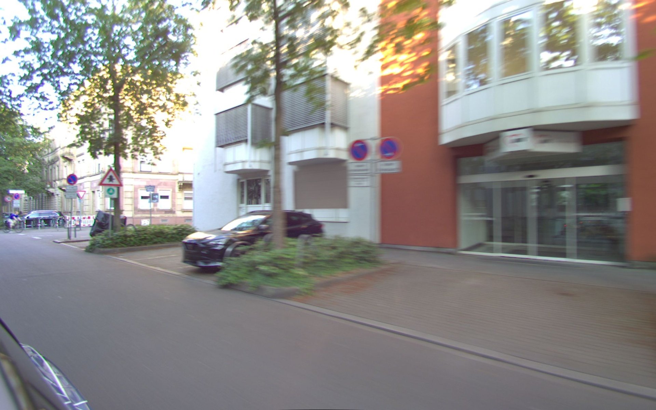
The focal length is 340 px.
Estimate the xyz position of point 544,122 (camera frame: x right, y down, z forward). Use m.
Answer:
(5.17, -1.85, 7.97)

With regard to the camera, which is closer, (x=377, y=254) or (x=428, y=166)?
(x=377, y=254)

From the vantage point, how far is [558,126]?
8.31 meters

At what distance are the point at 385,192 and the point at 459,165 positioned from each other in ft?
8.68

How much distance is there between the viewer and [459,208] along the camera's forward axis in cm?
1094

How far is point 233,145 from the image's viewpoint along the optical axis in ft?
53.5

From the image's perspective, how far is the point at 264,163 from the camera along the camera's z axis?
16072mm

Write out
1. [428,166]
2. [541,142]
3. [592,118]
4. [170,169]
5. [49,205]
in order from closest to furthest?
1. [592,118]
2. [541,142]
3. [428,166]
4. [170,169]
5. [49,205]

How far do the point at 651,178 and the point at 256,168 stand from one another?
13277mm

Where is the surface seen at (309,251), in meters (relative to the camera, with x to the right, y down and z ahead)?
(-0.31, 1.04, 7.63)

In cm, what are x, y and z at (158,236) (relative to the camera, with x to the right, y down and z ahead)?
(-694, 133, 1438)

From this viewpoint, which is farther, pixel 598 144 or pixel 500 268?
pixel 598 144

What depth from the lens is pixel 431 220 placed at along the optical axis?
36.8ft

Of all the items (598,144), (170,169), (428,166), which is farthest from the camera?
(170,169)

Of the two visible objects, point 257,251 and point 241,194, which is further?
point 241,194

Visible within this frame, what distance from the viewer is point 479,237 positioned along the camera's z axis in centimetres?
1258

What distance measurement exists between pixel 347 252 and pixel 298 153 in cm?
641

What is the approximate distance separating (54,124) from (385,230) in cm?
1382

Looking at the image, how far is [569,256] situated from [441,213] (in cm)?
359

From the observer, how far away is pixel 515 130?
329 inches

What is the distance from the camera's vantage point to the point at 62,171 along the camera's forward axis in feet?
142

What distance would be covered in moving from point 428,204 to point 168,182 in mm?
29836

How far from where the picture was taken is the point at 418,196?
37.9ft
